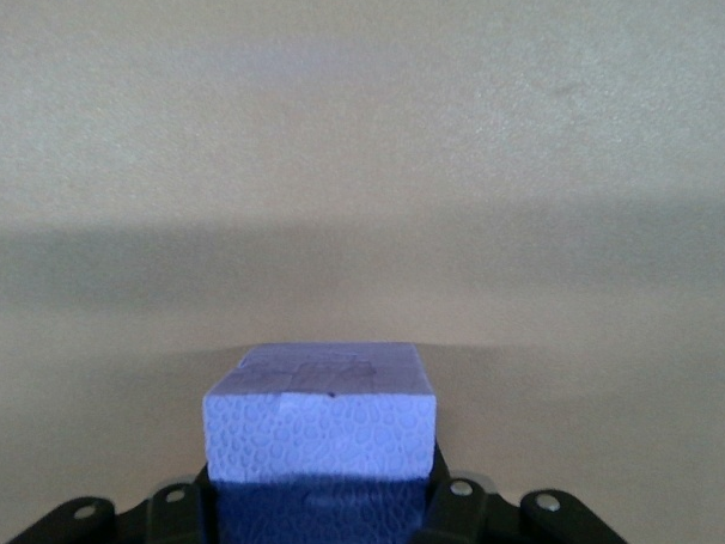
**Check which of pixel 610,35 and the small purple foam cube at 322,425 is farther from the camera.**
pixel 610,35

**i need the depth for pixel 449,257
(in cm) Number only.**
16.3

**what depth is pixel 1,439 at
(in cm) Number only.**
18.2

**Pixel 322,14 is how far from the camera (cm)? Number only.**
15.0

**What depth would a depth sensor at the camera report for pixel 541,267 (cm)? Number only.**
16.4

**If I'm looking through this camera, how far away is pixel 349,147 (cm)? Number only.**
15.7

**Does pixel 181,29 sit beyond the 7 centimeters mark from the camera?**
Yes.

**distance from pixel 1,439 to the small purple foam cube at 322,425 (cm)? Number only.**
15.2

